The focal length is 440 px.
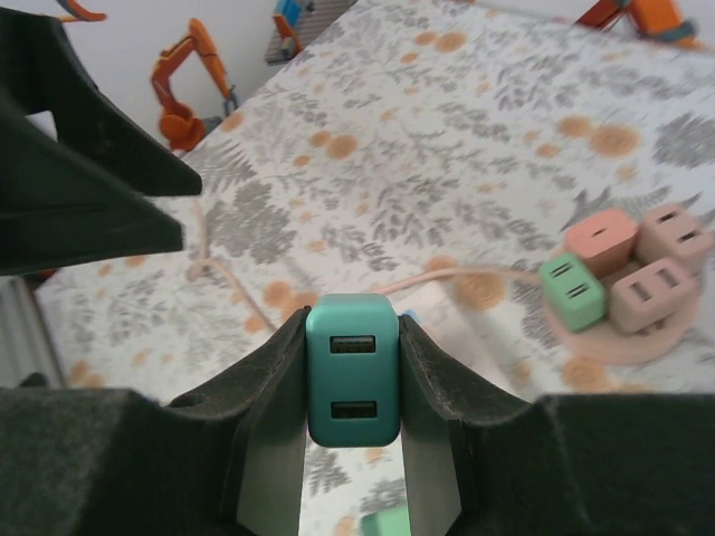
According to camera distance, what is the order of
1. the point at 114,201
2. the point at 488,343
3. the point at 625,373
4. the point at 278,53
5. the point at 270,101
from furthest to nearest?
the point at 278,53, the point at 270,101, the point at 488,343, the point at 625,373, the point at 114,201

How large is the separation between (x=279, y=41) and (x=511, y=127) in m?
0.470

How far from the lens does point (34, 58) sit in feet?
0.772

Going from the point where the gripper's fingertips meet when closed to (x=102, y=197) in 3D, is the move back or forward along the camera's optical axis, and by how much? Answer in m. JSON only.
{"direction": "forward", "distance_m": 0.038}

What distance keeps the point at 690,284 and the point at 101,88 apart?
2.324ft

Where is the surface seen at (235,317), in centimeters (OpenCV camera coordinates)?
(-13.3, 5.5, 47.1)

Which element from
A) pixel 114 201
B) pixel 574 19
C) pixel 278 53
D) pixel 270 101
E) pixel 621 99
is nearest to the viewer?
pixel 114 201

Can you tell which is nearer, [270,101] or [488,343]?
[488,343]

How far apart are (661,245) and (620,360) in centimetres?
8.6

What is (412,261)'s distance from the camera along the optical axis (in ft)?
1.398

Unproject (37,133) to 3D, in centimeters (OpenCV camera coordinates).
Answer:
(-12.8, -5.3, 17.2)

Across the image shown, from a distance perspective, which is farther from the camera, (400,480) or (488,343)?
(488,343)

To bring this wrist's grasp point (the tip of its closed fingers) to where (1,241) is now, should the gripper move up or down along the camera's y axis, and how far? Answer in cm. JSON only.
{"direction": "up", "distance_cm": 2.9}

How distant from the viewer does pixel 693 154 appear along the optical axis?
378mm

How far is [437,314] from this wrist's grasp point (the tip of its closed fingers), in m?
0.218

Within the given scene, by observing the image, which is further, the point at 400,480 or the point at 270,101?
the point at 270,101

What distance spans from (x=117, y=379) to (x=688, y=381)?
0.533 metres

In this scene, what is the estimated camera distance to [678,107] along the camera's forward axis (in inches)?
15.96

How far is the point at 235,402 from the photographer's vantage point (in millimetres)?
74

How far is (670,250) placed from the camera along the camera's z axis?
0.899 feet

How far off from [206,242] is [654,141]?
49.1 cm

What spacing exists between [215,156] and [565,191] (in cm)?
46.8

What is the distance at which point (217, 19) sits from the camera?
66.0cm

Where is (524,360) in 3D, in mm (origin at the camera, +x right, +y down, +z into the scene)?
(130, 74, 344)

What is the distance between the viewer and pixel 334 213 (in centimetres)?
49.4

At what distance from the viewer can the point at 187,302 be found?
50.8 cm

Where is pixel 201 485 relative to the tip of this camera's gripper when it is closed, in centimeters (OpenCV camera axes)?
(-1.6, 0.5, -10.1)
